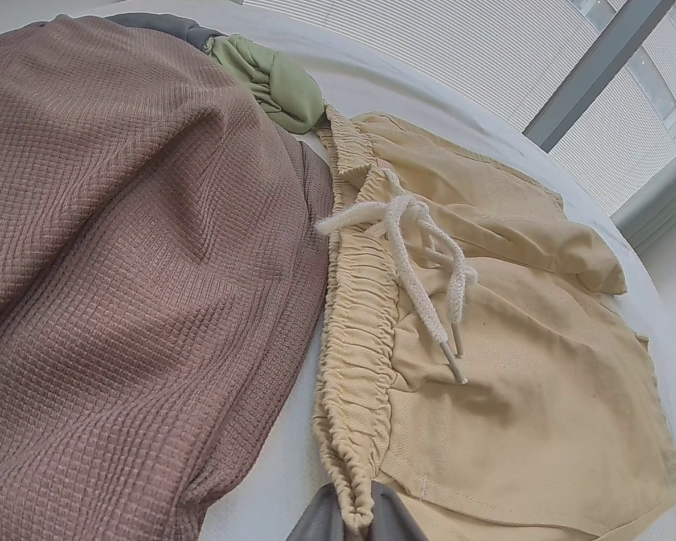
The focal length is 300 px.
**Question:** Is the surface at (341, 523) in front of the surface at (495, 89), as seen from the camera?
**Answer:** yes

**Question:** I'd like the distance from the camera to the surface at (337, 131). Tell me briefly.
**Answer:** The estimated depth of the surface at (337, 131) from the camera is 21.3 centimeters.

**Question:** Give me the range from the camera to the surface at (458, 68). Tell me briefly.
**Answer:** The surface at (458, 68) is at a depth of 108.2 centimeters.

